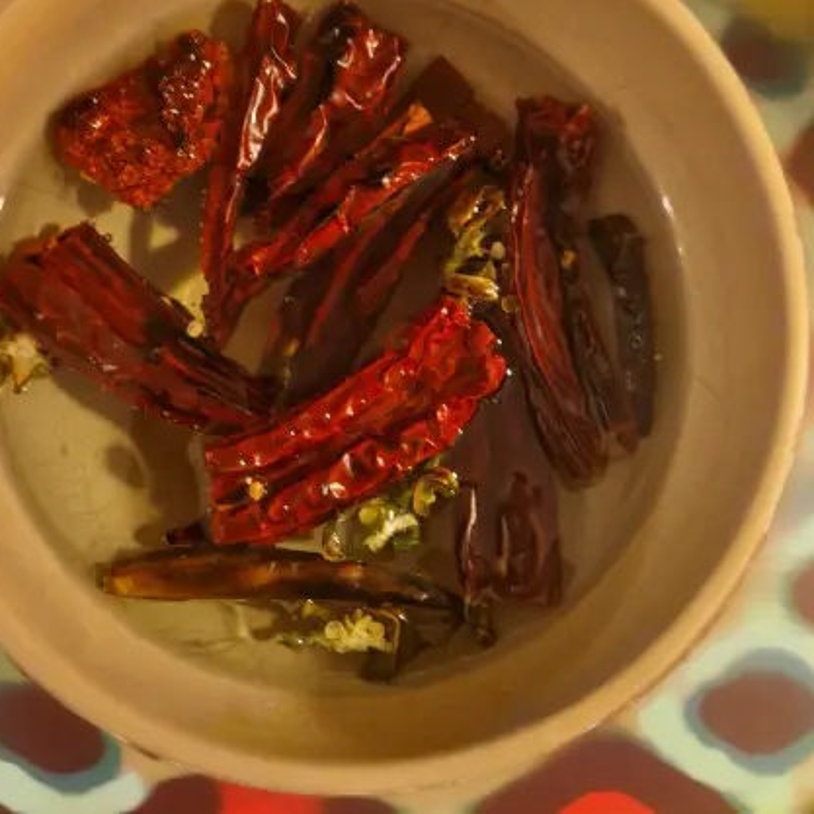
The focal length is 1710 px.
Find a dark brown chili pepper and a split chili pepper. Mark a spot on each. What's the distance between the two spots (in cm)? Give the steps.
Dark brown chili pepper: pixel (268, 578), depth ≈ 27.4 cm
Split chili pepper: pixel (569, 196), depth ≈ 27.7 cm
Difference in the image plane ≈ 7.9 cm
Depth difference = 27.7 - 27.4 = 0.3 cm
Straight-line distance = sqrt(difference in the image plane^2 + depth difference^2) = sqrt(7.9^2 + 0.3^2) = 7.9 cm
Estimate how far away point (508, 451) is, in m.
0.28
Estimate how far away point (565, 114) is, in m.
0.27
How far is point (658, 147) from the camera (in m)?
0.27
